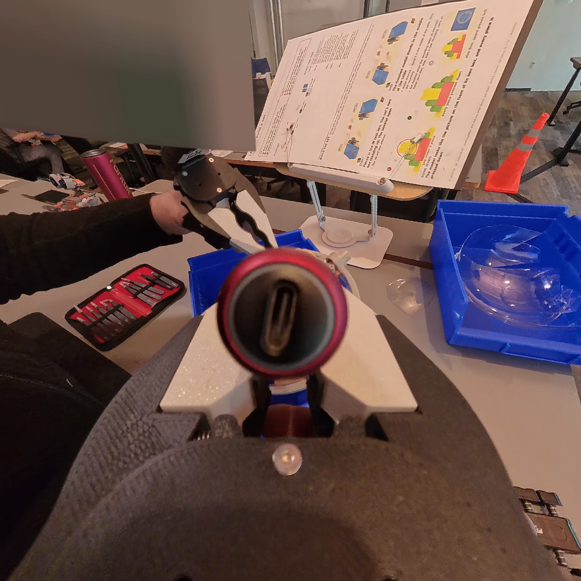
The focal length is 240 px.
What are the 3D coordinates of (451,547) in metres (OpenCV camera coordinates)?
(0.026, 0.041, 0.039)

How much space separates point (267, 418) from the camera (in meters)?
0.277

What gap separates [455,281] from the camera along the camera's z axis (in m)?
0.348

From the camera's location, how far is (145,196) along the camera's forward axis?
357 mm

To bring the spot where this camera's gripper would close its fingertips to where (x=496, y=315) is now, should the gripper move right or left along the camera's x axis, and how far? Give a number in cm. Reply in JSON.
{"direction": "right", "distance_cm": 31.1}

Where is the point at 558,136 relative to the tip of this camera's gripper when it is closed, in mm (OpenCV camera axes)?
(3932, -2241, 3429)

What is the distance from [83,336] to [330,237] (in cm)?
54.4

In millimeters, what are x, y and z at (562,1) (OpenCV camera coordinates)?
(4501, -4776, 4035)

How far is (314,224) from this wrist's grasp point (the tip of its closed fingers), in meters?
0.524

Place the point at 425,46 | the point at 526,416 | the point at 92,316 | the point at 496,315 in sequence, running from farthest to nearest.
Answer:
the point at 92,316, the point at 425,46, the point at 496,315, the point at 526,416

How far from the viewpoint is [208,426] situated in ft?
0.205

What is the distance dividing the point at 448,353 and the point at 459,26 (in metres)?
0.502

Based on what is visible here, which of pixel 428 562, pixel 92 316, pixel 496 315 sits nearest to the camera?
pixel 428 562

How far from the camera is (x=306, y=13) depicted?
15.878 feet

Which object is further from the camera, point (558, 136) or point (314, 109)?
point (558, 136)

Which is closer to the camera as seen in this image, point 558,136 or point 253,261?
point 253,261

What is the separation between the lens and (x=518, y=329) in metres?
0.375

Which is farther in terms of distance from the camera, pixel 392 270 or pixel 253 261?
pixel 392 270

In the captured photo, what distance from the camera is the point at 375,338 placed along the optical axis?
0.083m

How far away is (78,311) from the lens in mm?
488

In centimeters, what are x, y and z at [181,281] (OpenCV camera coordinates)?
(-23.5, -1.9, 52.3)

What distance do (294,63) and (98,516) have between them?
2.367ft

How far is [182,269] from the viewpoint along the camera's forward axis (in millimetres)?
568

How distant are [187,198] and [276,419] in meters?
0.275

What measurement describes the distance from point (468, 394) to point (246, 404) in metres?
0.375

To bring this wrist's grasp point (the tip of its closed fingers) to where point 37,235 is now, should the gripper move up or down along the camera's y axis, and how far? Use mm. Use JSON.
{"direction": "up", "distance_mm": 59}

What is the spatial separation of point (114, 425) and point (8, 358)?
0.307m
